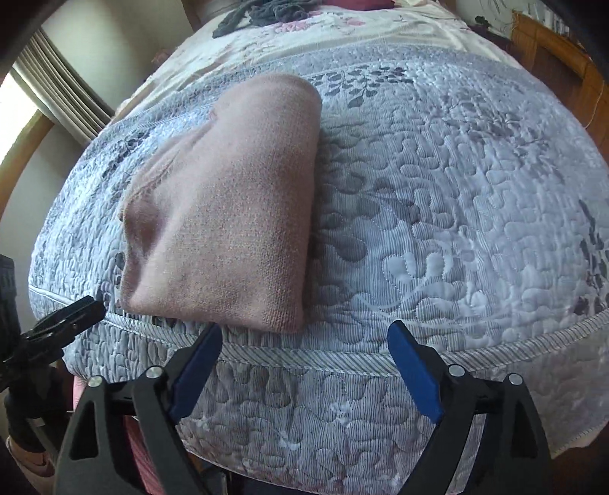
- Give the depth of the surface at (429, 245) relative to the camera. Report lengths in m.
= 0.174
- Give me the depth of the surface at (444, 274). Report lengths in m.
= 0.162
- Less than 0.4 metres between the lens and the surface at (255, 179)?
= Yes
- i need the depth for the surface at (160, 328)
Report lengths in m.
= 0.220
- So how far is the surface at (160, 328) from the surface at (436, 379) in m?
= 0.263
- How do the surface at (436, 379) and the surface at (340, 284) compare, which is closer to the camera?
= surface at (436, 379)
- Quick one: depth of the surface at (439, 258) in m?
= 0.168
